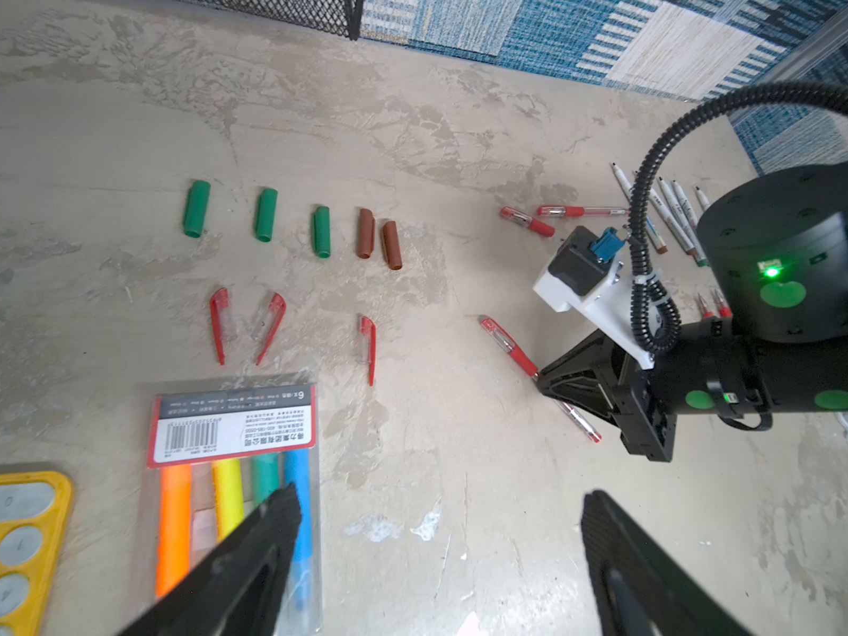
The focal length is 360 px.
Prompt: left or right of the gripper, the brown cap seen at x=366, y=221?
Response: I'm going with left.

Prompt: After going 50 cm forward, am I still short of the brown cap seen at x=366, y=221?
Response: No

